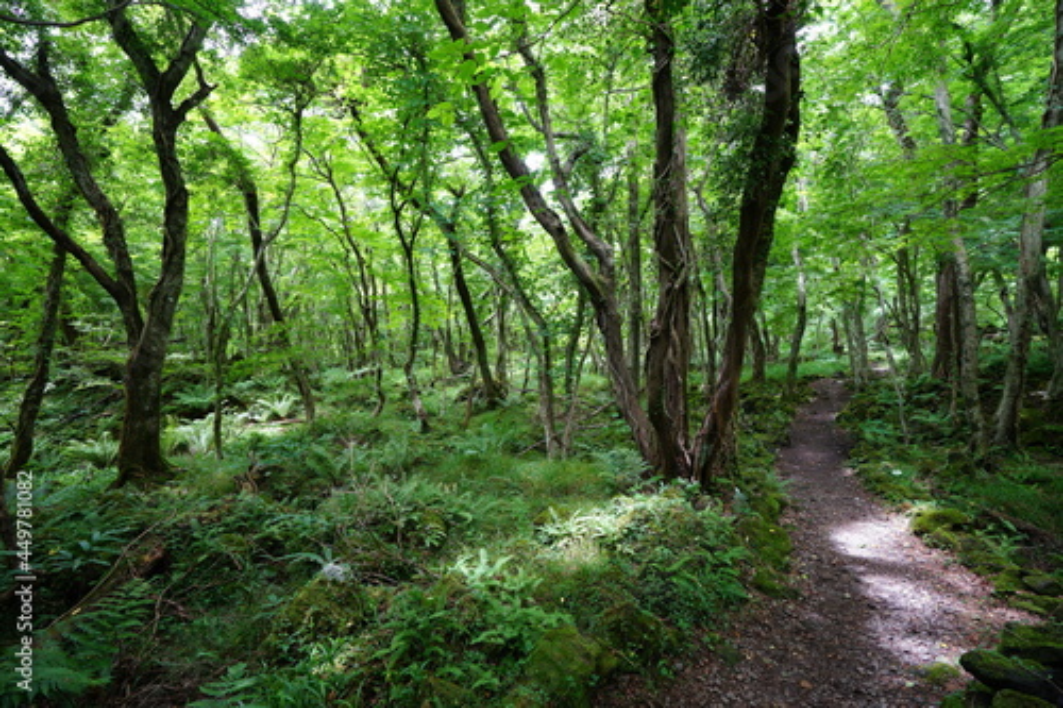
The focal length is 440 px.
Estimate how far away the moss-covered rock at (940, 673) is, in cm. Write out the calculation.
Edge pixels: (920, 673), (960, 673)
Actual size ≈ 31.8 cm
Size in pixels = 960 - 920 = 40 px
Distance from the camera = focal length · actual size / size in pixels = 440 · 31.8 / 40 = 349.8 cm
